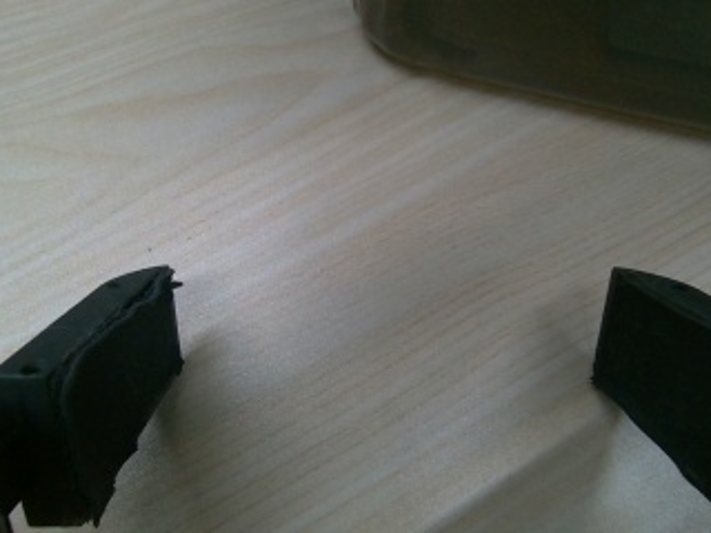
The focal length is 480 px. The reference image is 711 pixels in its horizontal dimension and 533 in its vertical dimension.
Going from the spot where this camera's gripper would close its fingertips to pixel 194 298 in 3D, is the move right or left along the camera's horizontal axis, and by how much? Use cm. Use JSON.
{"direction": "left", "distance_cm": 4.3}

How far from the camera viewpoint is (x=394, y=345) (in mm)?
102

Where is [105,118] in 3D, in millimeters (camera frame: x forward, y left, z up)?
(129, 69, 41)

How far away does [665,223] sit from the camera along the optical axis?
119 millimetres

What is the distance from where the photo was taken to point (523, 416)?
0.096 m

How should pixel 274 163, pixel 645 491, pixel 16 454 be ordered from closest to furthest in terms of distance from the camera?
pixel 16 454 → pixel 645 491 → pixel 274 163

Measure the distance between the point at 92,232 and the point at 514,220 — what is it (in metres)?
0.102

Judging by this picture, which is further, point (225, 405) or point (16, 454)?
point (225, 405)

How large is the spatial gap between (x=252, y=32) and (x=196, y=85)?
0.027m

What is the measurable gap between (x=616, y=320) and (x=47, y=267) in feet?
0.389

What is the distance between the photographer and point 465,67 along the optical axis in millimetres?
138

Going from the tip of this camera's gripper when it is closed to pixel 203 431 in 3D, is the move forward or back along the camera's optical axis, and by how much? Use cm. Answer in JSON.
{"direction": "back", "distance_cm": 2.0}

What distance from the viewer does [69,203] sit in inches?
4.58

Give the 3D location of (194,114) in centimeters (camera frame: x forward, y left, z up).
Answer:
(13.1, 4.4, 4.2)

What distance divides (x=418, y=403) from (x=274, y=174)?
2.59 inches

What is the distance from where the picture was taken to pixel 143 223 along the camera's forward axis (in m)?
0.114

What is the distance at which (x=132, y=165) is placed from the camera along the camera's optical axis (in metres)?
0.122

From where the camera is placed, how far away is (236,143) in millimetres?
127

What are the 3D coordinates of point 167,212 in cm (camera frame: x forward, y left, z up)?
(11.6, 4.6, 1.3)

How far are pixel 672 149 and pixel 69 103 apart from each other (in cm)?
16.6

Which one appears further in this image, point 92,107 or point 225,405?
point 92,107

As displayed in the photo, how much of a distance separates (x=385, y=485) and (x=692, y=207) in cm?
10.1

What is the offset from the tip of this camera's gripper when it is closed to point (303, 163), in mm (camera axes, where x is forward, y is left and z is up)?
(11, 21, 33)

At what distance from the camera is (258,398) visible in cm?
9.6

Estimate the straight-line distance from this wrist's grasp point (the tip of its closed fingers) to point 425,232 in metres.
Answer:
0.017

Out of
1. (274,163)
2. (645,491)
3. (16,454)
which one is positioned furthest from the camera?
(274,163)

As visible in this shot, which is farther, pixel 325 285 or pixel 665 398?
pixel 325 285
